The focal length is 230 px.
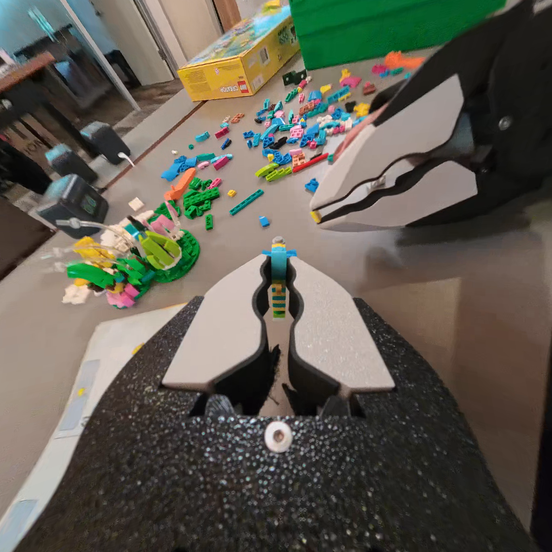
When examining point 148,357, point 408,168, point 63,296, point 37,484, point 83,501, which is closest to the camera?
point 83,501

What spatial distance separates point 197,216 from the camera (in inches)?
11.70

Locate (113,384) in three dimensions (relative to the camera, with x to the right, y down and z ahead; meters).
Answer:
(-0.044, 0.030, 0.063)

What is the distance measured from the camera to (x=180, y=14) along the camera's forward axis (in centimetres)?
342.7

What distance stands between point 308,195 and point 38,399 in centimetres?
32.7

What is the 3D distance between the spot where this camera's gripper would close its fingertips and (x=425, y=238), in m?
0.13

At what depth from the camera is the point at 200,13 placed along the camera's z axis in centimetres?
363.9

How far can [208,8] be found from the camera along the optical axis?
370.9 cm

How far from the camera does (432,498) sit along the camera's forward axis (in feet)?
0.14

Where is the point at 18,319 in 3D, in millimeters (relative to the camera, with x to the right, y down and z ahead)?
(-317, 54, 285)

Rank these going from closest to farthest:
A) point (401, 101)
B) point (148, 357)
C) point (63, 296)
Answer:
1. point (148, 357)
2. point (401, 101)
3. point (63, 296)

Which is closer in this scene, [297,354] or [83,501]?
[83,501]

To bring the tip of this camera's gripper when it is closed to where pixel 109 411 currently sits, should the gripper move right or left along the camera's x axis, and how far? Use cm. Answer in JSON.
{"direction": "left", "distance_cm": 4.1}

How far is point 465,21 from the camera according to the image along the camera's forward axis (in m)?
0.32

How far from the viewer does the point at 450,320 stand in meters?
0.15

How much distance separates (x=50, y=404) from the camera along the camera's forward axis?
8.06 inches

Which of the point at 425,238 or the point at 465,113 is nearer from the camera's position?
the point at 465,113

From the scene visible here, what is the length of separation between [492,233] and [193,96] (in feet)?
2.08

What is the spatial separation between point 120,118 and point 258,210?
4.40 meters

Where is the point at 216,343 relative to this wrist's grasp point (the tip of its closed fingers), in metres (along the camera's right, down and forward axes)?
(-0.020, 0.031, -0.069)

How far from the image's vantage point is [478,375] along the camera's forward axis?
13.3cm

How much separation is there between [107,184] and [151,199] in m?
0.16

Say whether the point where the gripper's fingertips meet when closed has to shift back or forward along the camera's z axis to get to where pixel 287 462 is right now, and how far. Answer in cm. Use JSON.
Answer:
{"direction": "back", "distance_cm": 9.8}

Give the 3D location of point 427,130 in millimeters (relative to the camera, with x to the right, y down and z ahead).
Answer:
(80, -77, 123)

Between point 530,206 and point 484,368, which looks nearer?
point 484,368

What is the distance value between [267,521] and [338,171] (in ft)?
0.49

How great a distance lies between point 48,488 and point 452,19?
664mm
